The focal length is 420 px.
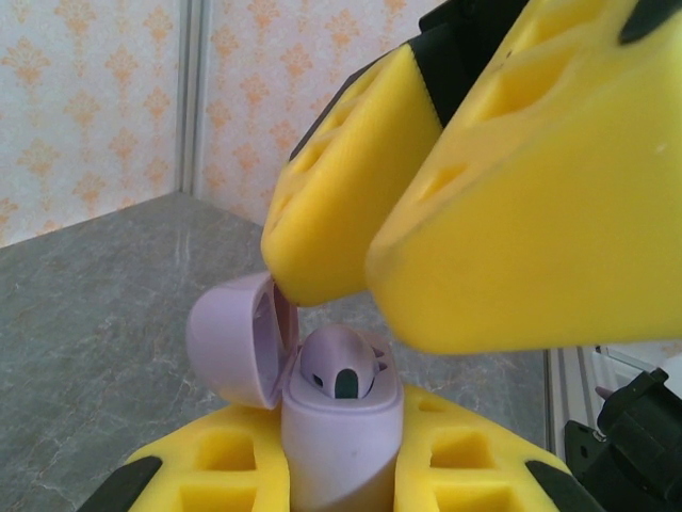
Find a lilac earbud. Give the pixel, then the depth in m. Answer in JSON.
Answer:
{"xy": [339, 365], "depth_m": 0.064}

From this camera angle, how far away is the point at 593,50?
0.04 m

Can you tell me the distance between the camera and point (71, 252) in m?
0.57

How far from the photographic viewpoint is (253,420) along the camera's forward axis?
0.07 meters

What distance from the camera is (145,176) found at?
0.77 m

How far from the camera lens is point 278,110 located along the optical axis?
73.0 cm

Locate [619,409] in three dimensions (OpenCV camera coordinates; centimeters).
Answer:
(23.5, 12.6, 34.3)

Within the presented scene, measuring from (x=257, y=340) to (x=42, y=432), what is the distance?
1.266 feet

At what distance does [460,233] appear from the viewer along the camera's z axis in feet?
0.15

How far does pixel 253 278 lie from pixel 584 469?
488mm

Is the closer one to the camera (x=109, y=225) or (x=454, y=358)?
(x=454, y=358)

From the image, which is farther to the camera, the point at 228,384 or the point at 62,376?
the point at 62,376

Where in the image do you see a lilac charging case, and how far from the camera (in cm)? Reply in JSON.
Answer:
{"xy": [336, 437], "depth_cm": 6.0}

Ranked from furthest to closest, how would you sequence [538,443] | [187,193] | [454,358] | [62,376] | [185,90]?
1. [187,193]
2. [185,90]
3. [454,358]
4. [538,443]
5. [62,376]

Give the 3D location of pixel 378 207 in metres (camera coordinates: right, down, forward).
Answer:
(0.009, -0.011, 0.091)

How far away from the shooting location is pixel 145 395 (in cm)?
40.0

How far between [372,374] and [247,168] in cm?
77.4

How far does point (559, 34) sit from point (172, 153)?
851mm

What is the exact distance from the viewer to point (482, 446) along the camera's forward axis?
0.07 meters
